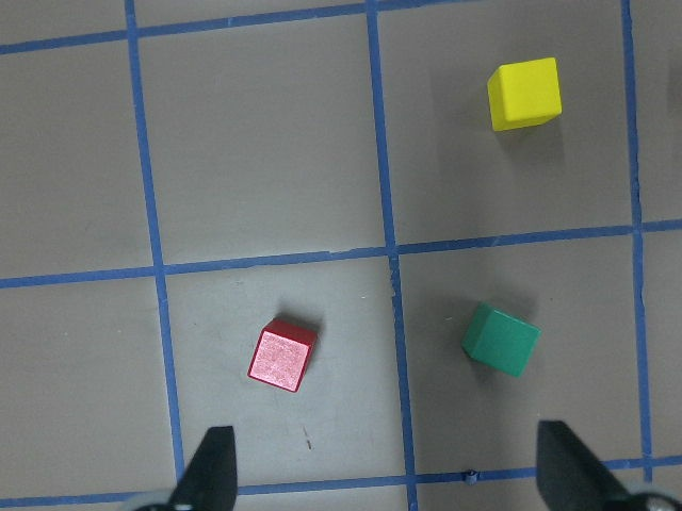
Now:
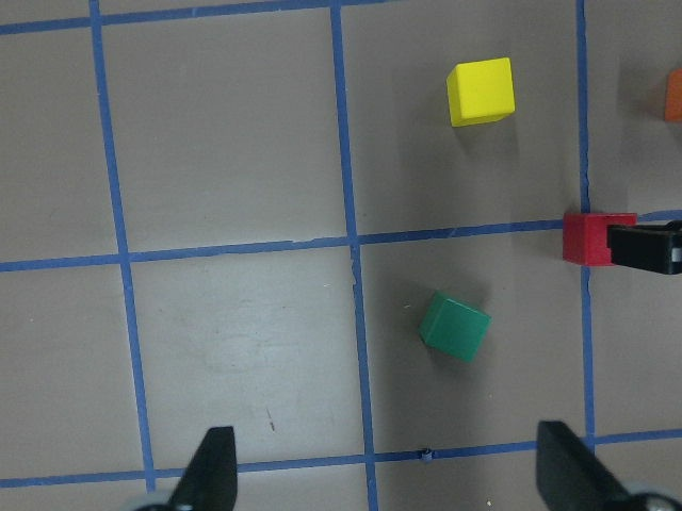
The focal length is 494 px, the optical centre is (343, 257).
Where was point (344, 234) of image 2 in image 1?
[383, 244]
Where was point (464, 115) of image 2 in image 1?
[507, 118]
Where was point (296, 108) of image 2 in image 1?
[333, 115]
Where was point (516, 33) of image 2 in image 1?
[559, 34]
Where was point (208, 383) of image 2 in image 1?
[243, 399]
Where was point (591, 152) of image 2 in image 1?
[642, 155]
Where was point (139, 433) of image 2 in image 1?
[172, 451]
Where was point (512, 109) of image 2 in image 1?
[557, 110]
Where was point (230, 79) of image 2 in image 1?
[266, 88]
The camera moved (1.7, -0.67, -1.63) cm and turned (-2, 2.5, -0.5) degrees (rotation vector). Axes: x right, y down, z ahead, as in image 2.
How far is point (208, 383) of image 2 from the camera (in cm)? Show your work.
Same point in image 1: (243, 399)
Lens distortion: small
With the camera's turn undone = (243, 399) rotated by (2, -2.5, 0.5) degrees = (220, 381)
Parallax in x = 220 - 208 = 12 px
Pixels from centre = 220 - 343 = -123 px
Depth = (focal length * move right - pixels from centre * move ahead) / parallax = (494 * 1.7 - (-123) * (-1.63)) / 12 = (839.8 - 200.49) / 12 = 639.31 / 12 = 53.3 cm
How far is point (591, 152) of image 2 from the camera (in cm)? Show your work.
Same point in image 1: (642, 155)
Lens distortion: small
With the camera's turn undone = (642, 155) rotated by (2, -2.5, 0.5) degrees = (616, 142)
Parallax in x = 616 - 591 = 25 px
Pixels from centre = 616 - 343 = 273 px
Depth = (focal length * move right - pixels from centre * move ahead) / parallax = (494 * 1.7 - 273 * (-1.63)) / 25 = (839.8 - (-444.99)) / 25 = 1284.79 / 25 = 51.4 cm
